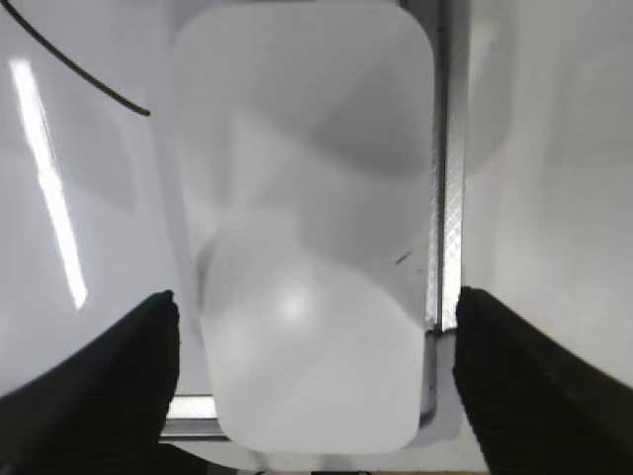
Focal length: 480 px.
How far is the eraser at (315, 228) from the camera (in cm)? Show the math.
True span ≈ 6.1 cm
Edges: (190, 234), (428, 224)
Apparent span = √((428 − 190)² + (234 − 224)²) = 238 px
Depth = focal length × true span ÷ apparent span = 480 × 6.1 ÷ 238 = 12.3 cm
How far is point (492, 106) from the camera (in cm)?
14.8
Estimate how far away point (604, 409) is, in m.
0.070
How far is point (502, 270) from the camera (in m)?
0.169
